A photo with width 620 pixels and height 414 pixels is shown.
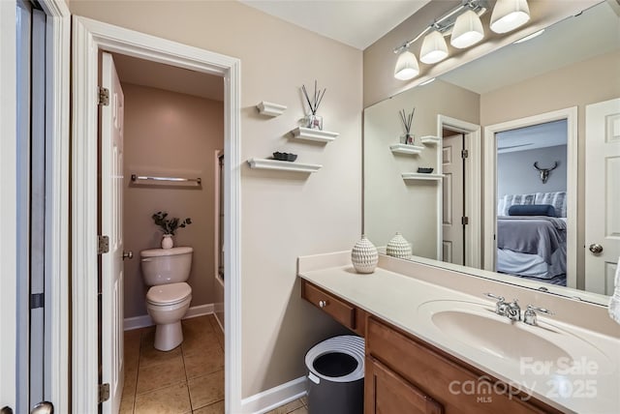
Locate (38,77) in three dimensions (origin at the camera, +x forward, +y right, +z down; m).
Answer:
(1.09, -1.08, -0.52)

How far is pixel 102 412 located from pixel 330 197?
172 centimetres

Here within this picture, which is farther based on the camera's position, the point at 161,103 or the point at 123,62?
the point at 161,103

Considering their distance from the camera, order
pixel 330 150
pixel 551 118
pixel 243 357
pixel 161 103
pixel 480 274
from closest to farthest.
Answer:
pixel 551 118 → pixel 480 274 → pixel 243 357 → pixel 330 150 → pixel 161 103

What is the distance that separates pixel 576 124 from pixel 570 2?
488 millimetres

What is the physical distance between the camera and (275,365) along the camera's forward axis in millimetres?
1735

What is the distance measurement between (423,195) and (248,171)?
1.11 m

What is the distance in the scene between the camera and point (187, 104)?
297 centimetres

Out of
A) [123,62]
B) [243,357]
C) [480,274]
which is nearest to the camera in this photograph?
[480,274]

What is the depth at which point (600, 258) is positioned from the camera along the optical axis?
1059mm

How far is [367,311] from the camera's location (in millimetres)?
1232

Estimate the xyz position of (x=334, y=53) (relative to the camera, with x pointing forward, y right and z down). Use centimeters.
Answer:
(194, 17, -109)

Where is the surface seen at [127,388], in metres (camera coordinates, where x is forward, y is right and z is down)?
(1.88, -1.25, 1.24)

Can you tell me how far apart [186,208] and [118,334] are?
1.55m

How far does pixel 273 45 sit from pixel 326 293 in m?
1.54

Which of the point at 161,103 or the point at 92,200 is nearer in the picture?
the point at 92,200

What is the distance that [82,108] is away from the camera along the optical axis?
4.07ft

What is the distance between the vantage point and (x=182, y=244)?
116 inches

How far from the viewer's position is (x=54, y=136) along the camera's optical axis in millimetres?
1150

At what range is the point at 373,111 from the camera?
1.99 meters

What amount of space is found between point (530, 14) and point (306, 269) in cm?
171

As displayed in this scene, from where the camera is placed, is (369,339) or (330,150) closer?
(369,339)

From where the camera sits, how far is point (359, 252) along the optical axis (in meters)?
1.76
